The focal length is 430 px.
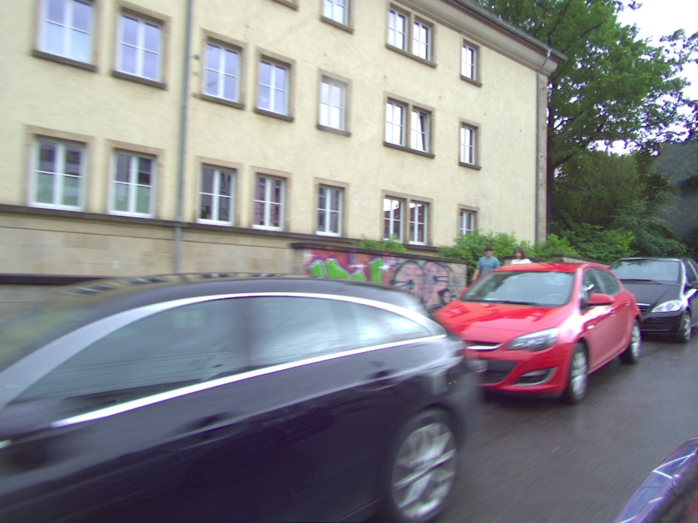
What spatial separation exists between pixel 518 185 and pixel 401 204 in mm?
7755

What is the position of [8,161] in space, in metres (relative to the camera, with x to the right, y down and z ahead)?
(-8.34, -2.37, 10.02)

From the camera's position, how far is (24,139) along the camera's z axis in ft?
33.5

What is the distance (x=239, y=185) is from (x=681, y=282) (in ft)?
36.9

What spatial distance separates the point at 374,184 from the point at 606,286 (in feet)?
37.6

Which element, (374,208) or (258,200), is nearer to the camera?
(258,200)

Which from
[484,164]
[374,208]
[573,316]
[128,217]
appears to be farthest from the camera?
[484,164]

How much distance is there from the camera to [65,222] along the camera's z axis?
1066 cm

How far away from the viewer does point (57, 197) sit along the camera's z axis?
10805mm

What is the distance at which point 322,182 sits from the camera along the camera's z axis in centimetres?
1563

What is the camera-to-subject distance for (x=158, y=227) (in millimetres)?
11977

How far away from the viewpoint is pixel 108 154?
1134 cm

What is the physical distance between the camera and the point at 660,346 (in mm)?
7920

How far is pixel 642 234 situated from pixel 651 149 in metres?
13.9

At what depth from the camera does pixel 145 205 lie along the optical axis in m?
12.1

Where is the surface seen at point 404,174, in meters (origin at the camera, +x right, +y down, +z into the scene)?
(2.23, -3.40, 17.77)

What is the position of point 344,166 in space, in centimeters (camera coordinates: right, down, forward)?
(-18, -338, 1599)

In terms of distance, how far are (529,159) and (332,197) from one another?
11533mm

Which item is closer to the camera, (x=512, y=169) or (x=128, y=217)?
(x=128, y=217)

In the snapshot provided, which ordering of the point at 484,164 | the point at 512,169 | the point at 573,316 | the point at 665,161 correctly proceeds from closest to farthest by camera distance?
the point at 573,316 → the point at 484,164 → the point at 512,169 → the point at 665,161

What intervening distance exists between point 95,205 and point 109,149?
1513 mm

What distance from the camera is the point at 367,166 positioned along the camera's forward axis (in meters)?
16.6
